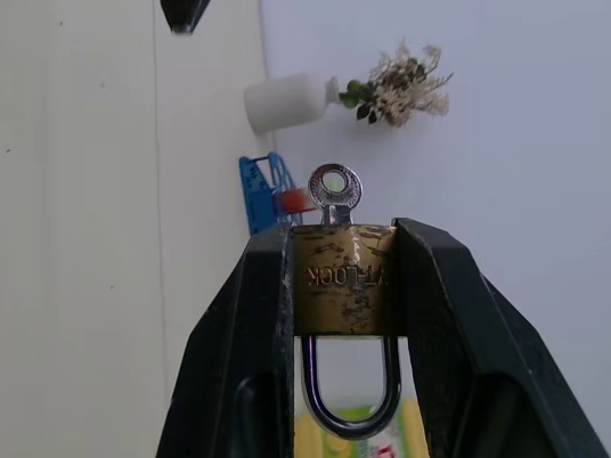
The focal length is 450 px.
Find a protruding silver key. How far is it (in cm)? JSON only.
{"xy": [334, 201], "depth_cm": 10.9}
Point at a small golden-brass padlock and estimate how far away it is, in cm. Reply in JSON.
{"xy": [347, 296], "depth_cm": 9.2}
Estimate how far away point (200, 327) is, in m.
0.07
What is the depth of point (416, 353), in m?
0.08
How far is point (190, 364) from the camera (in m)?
0.07
